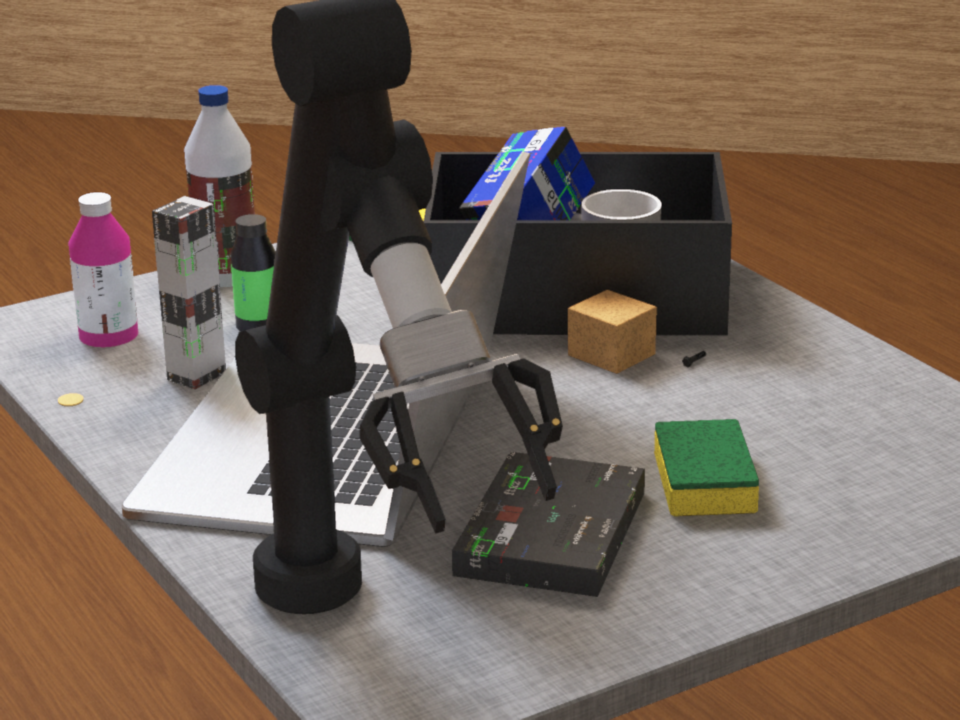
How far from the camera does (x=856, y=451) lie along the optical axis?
183.4cm

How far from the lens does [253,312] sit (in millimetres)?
2065

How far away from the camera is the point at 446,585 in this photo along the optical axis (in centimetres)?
164.5

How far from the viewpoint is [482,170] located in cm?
219.7

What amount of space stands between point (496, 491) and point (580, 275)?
1.217 feet

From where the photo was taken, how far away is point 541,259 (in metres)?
2.028

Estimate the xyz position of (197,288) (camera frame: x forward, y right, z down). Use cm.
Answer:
(193.1, -26.3, -6.7)

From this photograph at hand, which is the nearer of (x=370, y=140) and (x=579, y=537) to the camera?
(x=370, y=140)

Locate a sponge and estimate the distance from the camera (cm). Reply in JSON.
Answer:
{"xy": [706, 467], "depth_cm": 174.6}

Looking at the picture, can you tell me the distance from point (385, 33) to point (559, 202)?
2.515 ft

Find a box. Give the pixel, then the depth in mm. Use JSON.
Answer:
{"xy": [611, 331], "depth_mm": 1966}

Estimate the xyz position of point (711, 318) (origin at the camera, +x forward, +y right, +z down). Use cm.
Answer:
(204.8, 22.9, -4.1)

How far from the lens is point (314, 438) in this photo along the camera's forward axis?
1562 millimetres

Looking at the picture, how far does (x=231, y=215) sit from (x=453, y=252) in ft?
0.871

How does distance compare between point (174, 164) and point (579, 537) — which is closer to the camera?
point (579, 537)

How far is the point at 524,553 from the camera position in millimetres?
1638

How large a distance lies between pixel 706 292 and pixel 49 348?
652 millimetres

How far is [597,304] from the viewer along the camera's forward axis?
2002mm

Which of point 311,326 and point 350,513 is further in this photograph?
point 350,513
